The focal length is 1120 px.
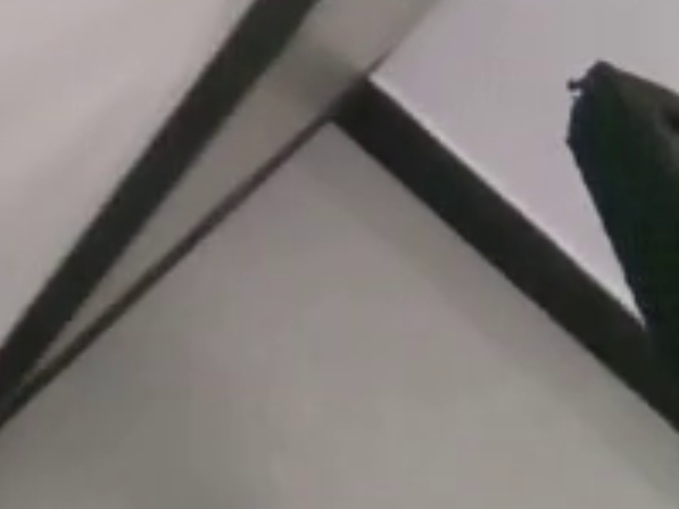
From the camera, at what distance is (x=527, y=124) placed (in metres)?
1.43

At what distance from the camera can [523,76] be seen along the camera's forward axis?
4.608 ft

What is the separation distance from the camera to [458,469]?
1217 millimetres

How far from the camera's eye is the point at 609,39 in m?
1.34

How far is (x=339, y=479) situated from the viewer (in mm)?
1093

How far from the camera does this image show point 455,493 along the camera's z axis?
1196mm

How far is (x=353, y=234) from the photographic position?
133.2 cm
